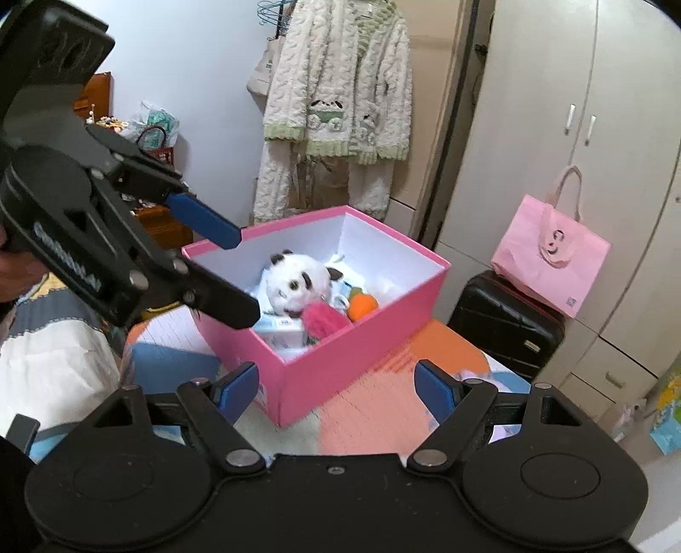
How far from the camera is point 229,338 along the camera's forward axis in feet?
0.976

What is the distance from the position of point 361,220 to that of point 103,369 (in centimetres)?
69.9

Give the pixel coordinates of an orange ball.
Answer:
(361, 306)

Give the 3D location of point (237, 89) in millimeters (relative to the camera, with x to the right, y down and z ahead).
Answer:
(-469, -980, 1236)

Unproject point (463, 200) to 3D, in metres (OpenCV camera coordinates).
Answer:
(0.447, -0.329, 1.010)

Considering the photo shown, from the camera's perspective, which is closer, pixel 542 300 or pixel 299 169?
pixel 542 300

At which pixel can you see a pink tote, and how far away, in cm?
(549, 255), 76.8 cm

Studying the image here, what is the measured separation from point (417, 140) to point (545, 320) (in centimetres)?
83.7

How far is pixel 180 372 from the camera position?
1.083ft

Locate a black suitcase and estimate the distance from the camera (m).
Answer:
(506, 319), 0.825 m

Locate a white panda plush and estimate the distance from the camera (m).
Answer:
(298, 281), 0.359 m

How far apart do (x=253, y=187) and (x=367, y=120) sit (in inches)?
32.82

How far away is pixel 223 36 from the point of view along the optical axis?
1.010 metres

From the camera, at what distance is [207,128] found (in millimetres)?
1266

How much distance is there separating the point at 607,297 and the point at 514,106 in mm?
685

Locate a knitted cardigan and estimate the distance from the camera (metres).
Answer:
[340,98], 0.883 metres

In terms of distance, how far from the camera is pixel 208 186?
144.5cm

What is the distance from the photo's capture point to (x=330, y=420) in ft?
1.053

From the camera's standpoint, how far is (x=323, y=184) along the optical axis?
4.946ft

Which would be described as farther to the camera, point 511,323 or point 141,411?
point 511,323

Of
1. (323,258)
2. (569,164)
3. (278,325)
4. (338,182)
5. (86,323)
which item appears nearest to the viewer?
(278,325)

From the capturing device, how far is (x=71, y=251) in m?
0.074

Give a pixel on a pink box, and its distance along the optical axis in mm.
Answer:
(366,366), 373 mm
